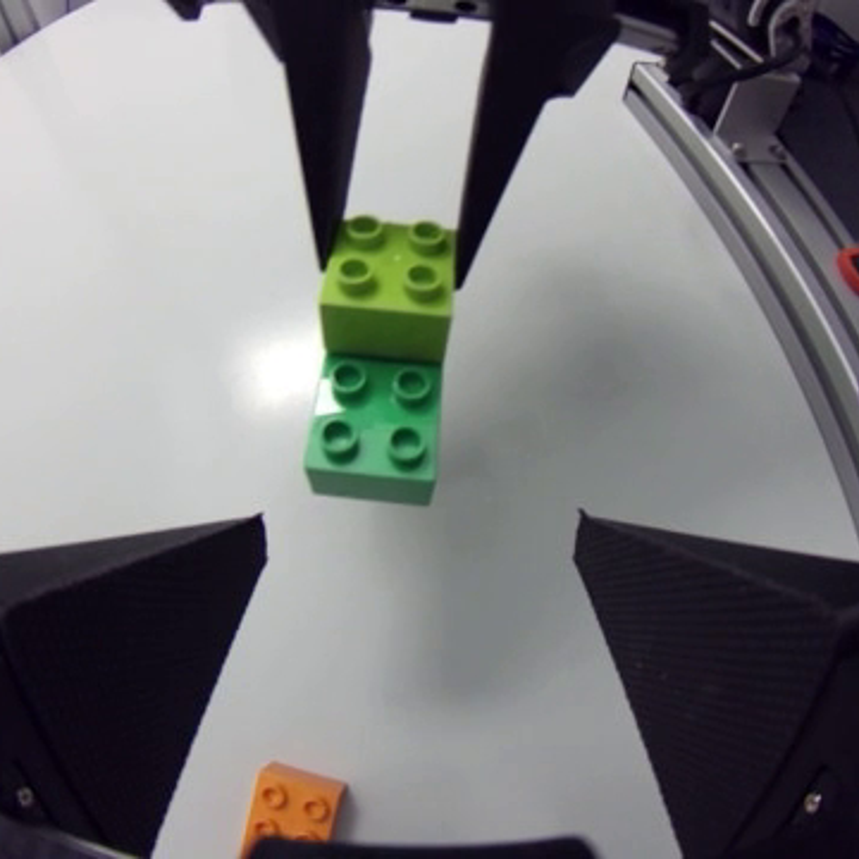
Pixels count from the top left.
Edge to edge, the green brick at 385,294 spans 31 millimeters.
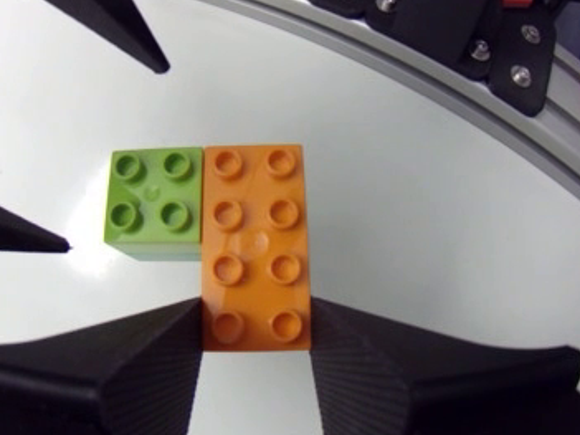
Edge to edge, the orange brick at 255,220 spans 31 millimeters.
